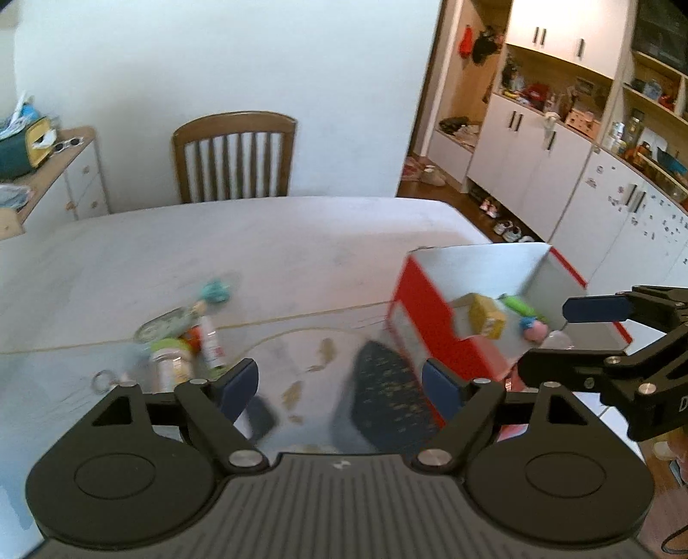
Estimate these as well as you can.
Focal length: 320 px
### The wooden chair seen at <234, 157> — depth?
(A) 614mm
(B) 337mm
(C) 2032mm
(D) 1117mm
(D) 1117mm

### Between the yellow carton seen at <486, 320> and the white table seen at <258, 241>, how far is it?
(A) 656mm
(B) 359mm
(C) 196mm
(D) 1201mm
(B) 359mm

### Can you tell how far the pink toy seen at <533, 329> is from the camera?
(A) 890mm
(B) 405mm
(B) 405mm

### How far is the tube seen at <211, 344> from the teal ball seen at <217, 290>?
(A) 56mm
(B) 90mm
(B) 90mm

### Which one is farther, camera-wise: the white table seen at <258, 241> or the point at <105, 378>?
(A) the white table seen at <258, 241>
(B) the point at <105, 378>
(A) the white table seen at <258, 241>

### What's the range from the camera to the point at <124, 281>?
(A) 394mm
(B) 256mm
(A) 394mm

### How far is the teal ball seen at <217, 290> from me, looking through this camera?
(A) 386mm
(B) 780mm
(A) 386mm

